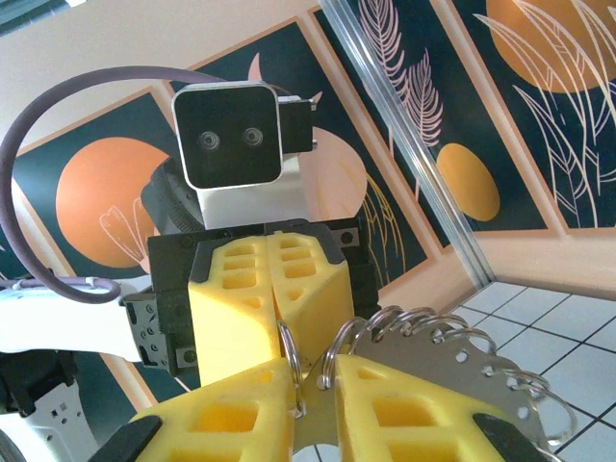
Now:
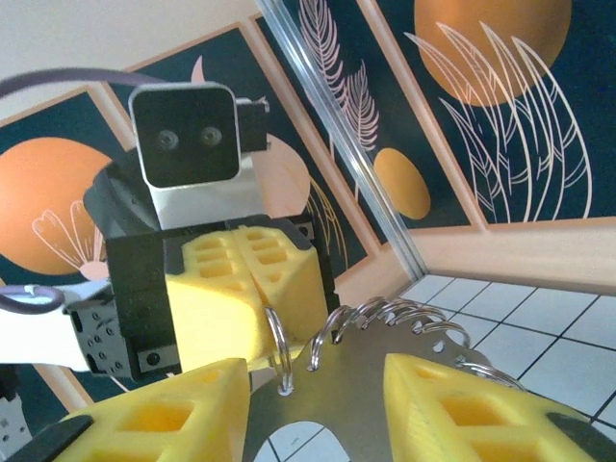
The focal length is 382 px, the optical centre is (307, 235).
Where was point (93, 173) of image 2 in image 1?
[152, 170]
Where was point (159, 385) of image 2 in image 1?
on the gripper
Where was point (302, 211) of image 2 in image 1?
[358, 210]
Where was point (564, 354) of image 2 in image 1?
out of view
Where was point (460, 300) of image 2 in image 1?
[533, 313]
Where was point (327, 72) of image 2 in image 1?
[388, 64]
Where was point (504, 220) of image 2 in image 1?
[590, 225]
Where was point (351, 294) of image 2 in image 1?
[407, 300]
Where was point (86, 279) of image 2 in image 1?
[144, 273]
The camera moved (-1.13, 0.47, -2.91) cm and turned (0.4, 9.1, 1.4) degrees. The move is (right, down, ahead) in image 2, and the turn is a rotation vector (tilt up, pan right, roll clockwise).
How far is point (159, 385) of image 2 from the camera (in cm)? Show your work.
Match in image 1: it moves with the camera, so can't triangulate
Depth by eye ≈ 7.5 cm
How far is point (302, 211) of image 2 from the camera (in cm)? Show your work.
Match in image 1: (358, 210)
Lens distortion: small
With the camera's turn undone = (358, 210) rotated by (-0.4, -9.1, -1.4) degrees = (296, 212)
Parallax in x = 296 - 302 = -6 px, too small to triangulate
Depth by eye ≈ 88.6 cm
